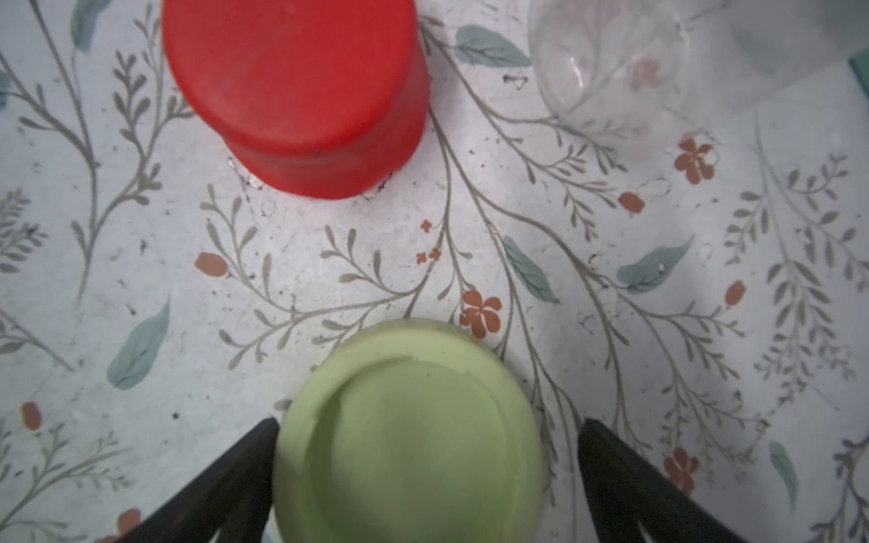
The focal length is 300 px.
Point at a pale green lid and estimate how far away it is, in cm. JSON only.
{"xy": [408, 455], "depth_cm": 9.3}
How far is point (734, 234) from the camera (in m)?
0.11
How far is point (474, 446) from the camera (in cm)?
9.4
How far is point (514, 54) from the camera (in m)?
0.11
